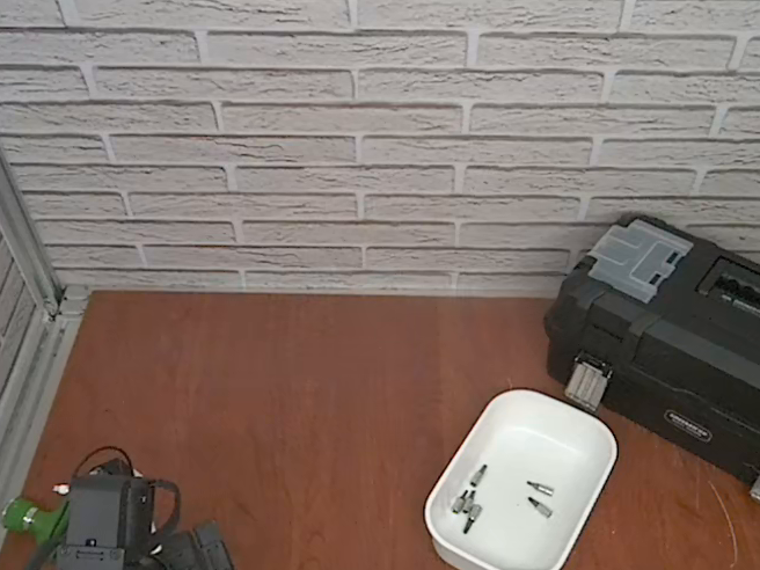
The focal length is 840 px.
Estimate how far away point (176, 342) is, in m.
1.173
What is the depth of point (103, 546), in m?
0.612
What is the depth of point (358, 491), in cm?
102.7
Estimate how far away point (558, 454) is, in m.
1.047
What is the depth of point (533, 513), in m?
0.998
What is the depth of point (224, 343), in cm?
117.4
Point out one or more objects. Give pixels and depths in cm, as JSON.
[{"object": "black plastic toolbox", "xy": [659, 326], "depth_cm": 96.1}]
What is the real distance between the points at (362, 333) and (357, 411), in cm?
14.3
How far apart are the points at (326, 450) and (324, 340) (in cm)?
19.2
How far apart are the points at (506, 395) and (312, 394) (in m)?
0.263
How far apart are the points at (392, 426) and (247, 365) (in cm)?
21.8
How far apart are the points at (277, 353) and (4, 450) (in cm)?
38.1
